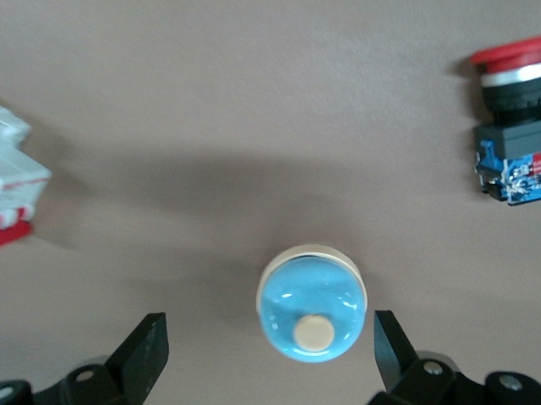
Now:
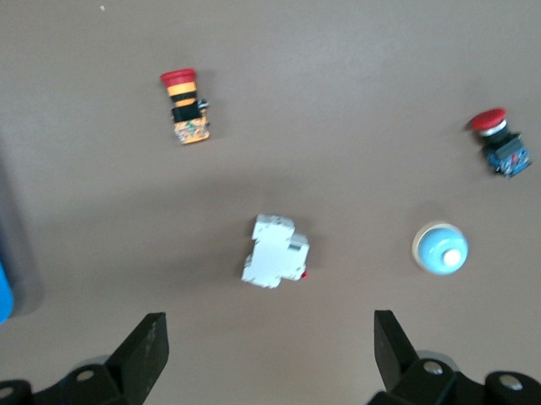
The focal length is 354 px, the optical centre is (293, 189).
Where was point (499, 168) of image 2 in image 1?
[497, 179]
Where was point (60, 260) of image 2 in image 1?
out of view
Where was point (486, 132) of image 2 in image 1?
[497, 77]
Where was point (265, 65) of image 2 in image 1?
out of view
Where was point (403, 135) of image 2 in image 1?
[315, 29]
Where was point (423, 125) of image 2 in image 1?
[368, 24]
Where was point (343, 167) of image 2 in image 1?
[167, 51]
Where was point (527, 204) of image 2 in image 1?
[525, 283]
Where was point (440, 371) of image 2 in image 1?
on the gripper
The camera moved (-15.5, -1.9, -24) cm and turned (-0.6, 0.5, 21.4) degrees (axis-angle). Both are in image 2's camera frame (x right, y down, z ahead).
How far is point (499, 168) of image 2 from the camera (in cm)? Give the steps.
Same point in image 1: (497, 179)
Lens distortion: small
Without the rotation = (497, 179) rotated by (0.6, -0.5, -21.4) degrees = (475, 102)
Shift in y = 102 − 168 = -66 px
Pixels from centre = 102 − 189 = -87 px
Depth = (focal length × move down − pixels from centre × move ahead) ÷ shift = (354 × (-1.9) − (-87) × (-24)) ÷ (-66) = (-672.6 − 2088) ÷ (-66) = -2760.6 ÷ (-66) = 41.8 cm
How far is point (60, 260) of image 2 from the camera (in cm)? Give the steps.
Same point in image 1: out of view, so can't triangulate
Estimated depth ≈ 43.0 cm
